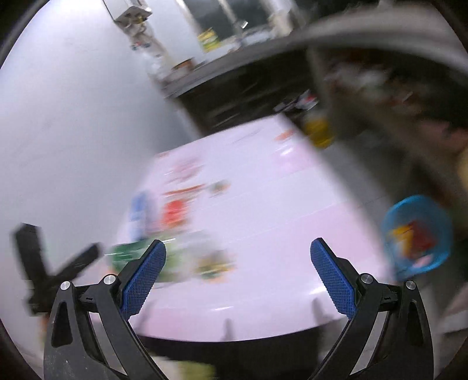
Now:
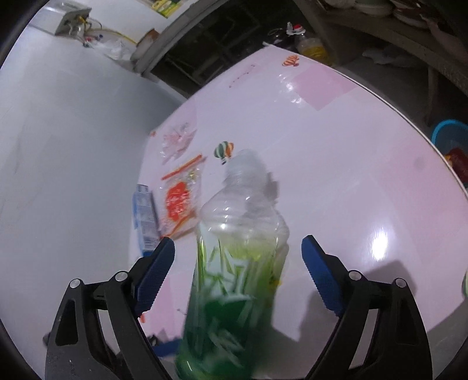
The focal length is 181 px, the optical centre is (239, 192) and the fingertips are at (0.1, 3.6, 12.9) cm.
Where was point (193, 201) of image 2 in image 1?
[184, 215]
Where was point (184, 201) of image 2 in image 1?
[176, 214]
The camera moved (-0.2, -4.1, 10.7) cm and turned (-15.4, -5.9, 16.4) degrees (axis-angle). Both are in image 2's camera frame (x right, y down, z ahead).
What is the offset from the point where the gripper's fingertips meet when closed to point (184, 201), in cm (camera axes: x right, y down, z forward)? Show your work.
In image 1: (176, 214)
Lens distortion: small
Corrected for the turn = (176, 214) rotated by (15.4, 5.9, -16.4) degrees = (198, 180)
Disparity in y = 180 − 201 = -21 px
Pixels from centre = 180 − 192 = -12 px
Depth = (focal length × move down − pixels from centre × move ahead) / disparity = (181 × (-4.1) − (-12) × 10.7) / (-21) = (-742.1 − (-128.4)) / (-21) = -613.7 / (-21) = 29.2 cm
Right of the camera ≈ -9.2 cm
Down from the camera ≈ 1.5 cm
From the fingertips = (right, down, depth) − fingertips = (-9.2, 1.5, 29.2) − (0.1, 3.6, 12.9) = (-9.3, -2.1, 16.3) cm
Between the fingers? no
